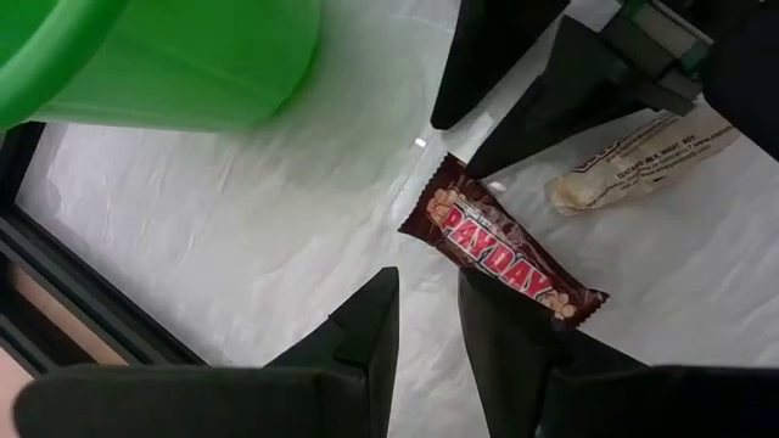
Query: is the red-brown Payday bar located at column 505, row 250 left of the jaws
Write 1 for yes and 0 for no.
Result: 0
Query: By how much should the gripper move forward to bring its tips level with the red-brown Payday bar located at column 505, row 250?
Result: 7.9cm along the approach axis.
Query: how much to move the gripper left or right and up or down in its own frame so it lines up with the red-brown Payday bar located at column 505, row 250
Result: It's 4.4cm right and 2.2cm down in the gripper's frame.
